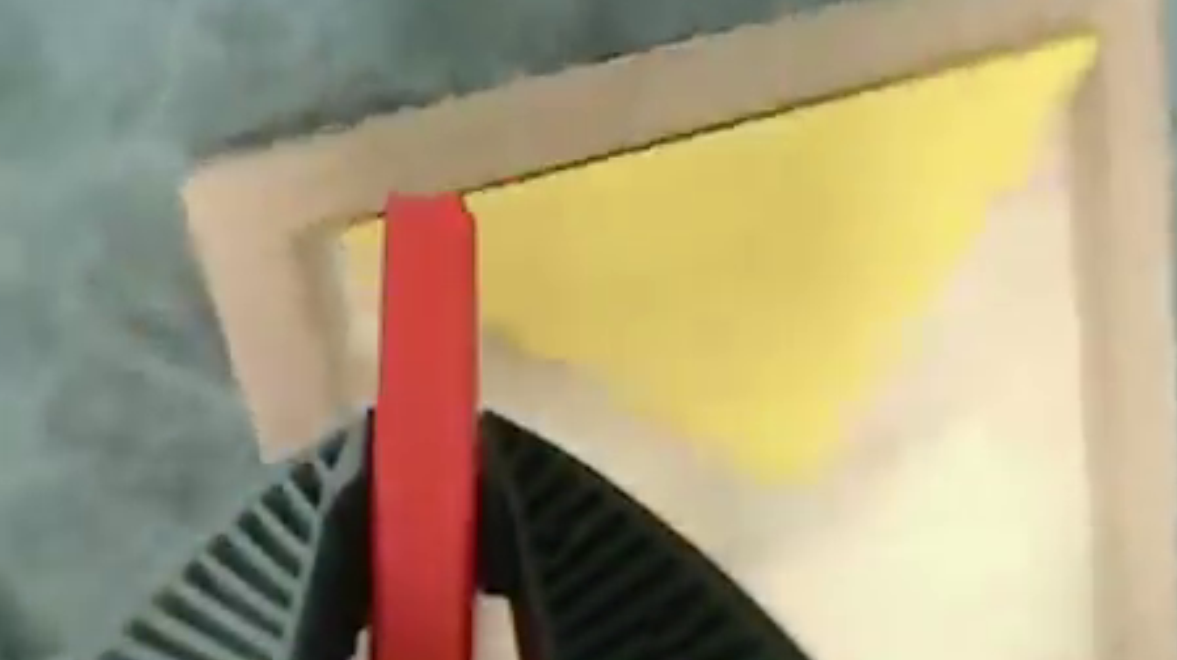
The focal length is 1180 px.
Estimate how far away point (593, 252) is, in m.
0.14
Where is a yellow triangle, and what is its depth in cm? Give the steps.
Pixel: (737, 276)
Endpoints: (772, 117), (848, 408)
Apparent span = √((848 - 772)² + (408 - 117)²) = 301 px
Physical span ≈ 3.8 cm
Distance = focal length · physical span / apparent span = 1180 · 3.8 / 301 = 14.9 cm
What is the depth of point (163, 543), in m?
0.15
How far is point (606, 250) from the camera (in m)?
0.14
